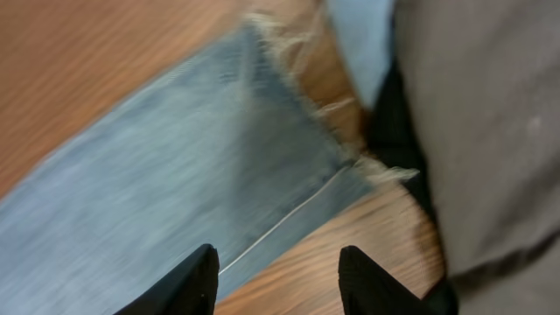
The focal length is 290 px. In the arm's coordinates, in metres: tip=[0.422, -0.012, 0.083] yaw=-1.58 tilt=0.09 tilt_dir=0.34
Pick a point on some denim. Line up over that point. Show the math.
Denim: pixel (211, 164)
Going straight down, the gripper lands at: (282, 164)
Error right in the image ≈ -0.045 m
Error up in the image ≈ -0.001 m
Image right, in the arm's axes = (cos(yaw), sin(yaw)) = (cos(-1.58), sin(-1.58)) = (-0.009, -1.000)
Image up, in the arm's axes = (-sin(yaw), cos(yaw)) = (1.000, -0.009)
Move = error right * image right + error up * image up = -0.045 * (-0.009, -1.000) + (-0.001) * (1.000, -0.009) = (-0.001, 0.045) m
Target = tip + move = (0.422, -0.012) + (-0.001, 0.045) = (0.421, 0.033) m
Length of the move = sqrt((-0.001)^2 + 0.045^2) = 0.045 m
Lined up already (within 0.02 m)? 0.045 >= 0.02, so no
